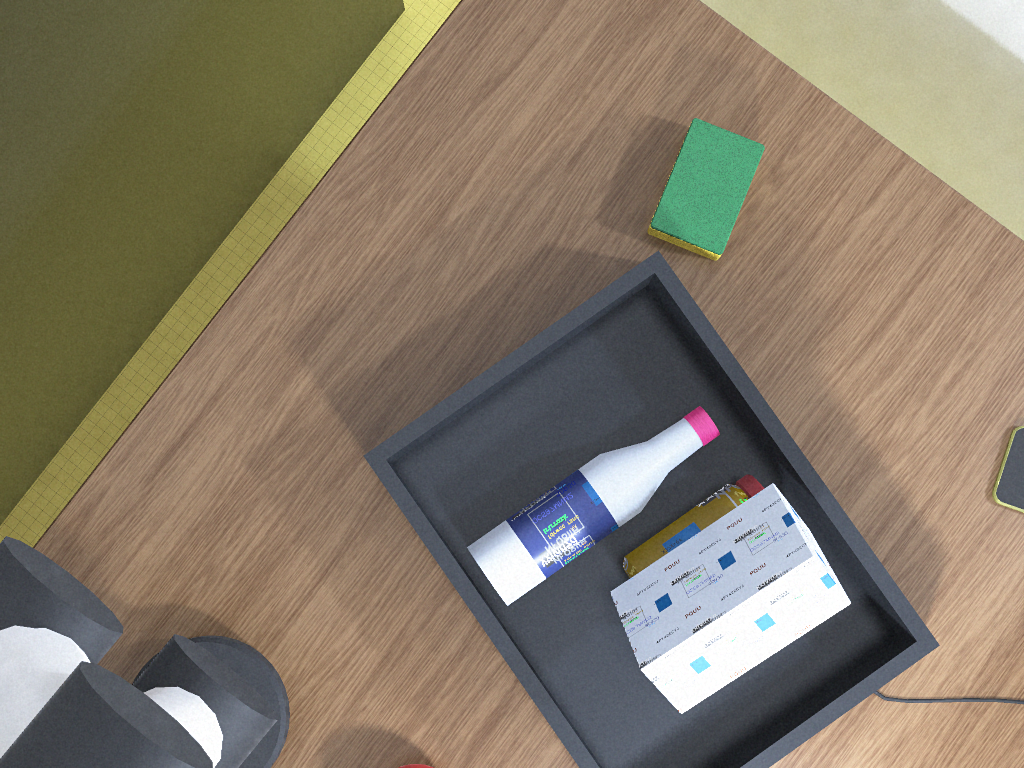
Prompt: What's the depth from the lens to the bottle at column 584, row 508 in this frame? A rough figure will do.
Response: About 1.5 m

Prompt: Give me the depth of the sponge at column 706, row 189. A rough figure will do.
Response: About 1.6 m

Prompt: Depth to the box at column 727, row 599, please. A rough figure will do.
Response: About 1.4 m

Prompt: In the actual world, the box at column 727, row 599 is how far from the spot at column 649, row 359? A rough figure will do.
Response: About 0.3 m

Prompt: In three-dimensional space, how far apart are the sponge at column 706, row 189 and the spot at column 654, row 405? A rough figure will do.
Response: About 0.2 m

